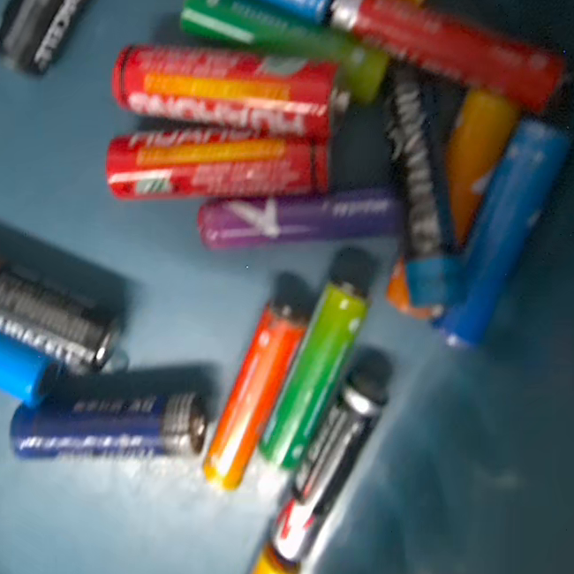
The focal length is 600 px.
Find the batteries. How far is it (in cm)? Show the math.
Location: (227, 117)
Opposite edges: (113, 73), (349, 104)
Size in the image = √((349 − 113)² + (104 − 73)²) = 238 px
Real size ≈ 5.0 cm
Distance = focal length × real size ÷ size in the image = 600 × 5.0 ÷ 238 = 12.6 cm
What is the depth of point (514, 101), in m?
0.114
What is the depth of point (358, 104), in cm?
12.5
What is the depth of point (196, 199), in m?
0.137
